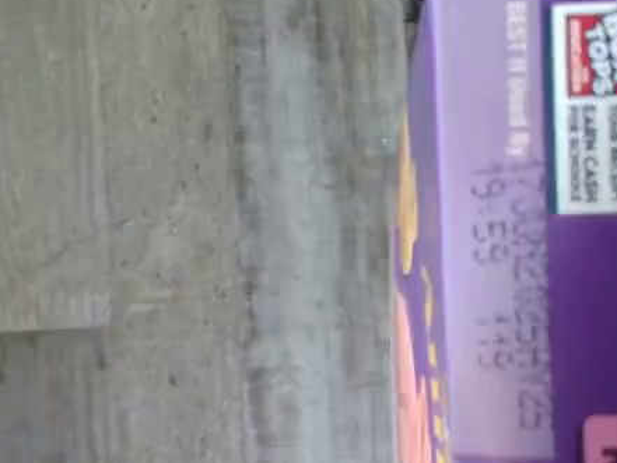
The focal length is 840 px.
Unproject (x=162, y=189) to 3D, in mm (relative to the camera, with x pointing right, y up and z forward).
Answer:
(-67, 19, 393)

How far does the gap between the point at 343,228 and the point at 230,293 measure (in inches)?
2.37

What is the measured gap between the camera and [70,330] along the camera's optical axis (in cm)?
39.0

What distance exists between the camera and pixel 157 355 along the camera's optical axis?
1.278 feet

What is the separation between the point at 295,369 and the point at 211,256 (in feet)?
0.214

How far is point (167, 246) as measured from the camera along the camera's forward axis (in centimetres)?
39.2

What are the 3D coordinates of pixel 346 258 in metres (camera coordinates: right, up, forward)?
(0.018, -0.012, 0.391)

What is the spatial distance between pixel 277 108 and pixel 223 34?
0.042 metres

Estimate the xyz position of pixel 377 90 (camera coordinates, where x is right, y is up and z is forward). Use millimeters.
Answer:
(32, 66, 394)

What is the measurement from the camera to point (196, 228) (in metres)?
0.392

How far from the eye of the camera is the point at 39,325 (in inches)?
15.38

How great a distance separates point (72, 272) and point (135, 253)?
2.9cm

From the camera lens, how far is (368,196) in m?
0.392

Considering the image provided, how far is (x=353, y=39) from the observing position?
0.395 m

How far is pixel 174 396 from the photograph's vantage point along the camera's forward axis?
1.276ft

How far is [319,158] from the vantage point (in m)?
0.393

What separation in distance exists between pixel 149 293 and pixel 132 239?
25 millimetres

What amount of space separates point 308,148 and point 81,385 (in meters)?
0.149
